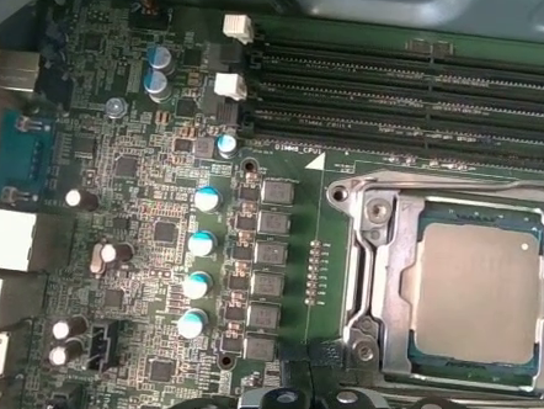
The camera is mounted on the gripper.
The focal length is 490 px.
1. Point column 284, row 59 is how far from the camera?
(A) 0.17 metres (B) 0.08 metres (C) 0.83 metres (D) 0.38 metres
A
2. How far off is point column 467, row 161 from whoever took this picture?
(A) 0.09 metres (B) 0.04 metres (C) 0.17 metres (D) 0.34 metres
C
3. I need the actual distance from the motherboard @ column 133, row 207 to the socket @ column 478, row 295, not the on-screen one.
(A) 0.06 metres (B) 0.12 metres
B
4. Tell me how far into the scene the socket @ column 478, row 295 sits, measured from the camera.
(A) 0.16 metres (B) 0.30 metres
A
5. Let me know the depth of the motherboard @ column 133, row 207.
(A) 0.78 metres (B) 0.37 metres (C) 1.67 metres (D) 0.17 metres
D
